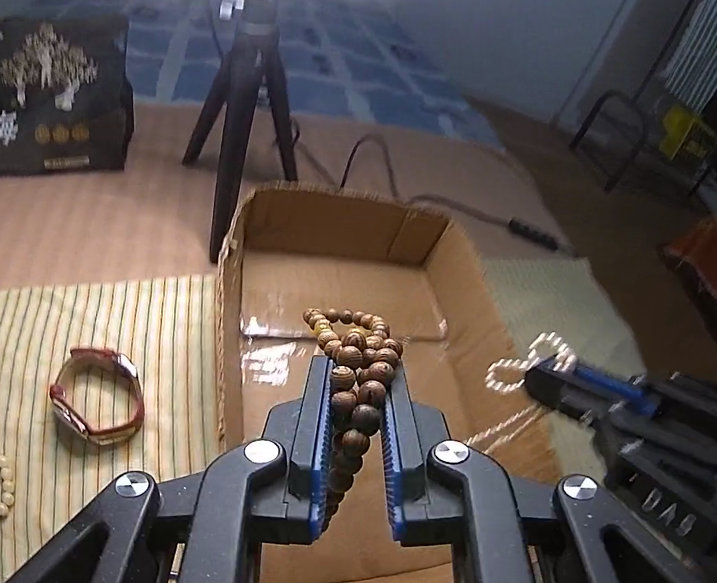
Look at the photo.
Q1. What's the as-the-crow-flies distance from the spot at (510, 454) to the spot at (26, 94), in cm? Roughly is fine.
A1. About 45 cm apart.

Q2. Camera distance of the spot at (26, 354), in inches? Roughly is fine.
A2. About 8 in from the camera.

